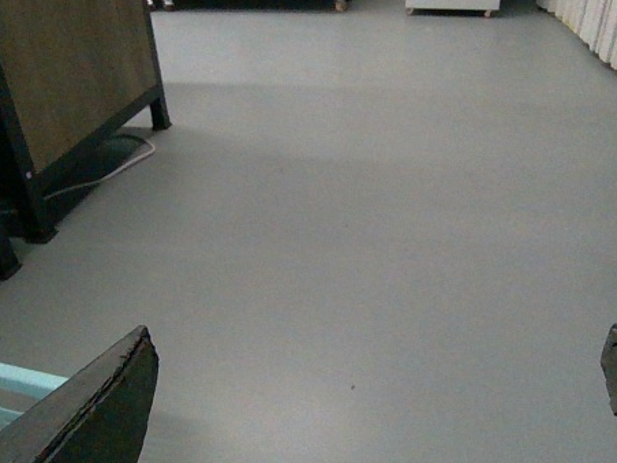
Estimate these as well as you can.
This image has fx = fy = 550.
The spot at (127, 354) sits nine centimetres from the camera.
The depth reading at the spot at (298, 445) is seventy-four centimetres.
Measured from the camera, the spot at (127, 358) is nine centimetres away.
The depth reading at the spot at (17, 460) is seven centimetres.
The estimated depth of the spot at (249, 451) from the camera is seventy-four centimetres.
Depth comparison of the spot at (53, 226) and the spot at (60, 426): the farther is the spot at (53, 226).
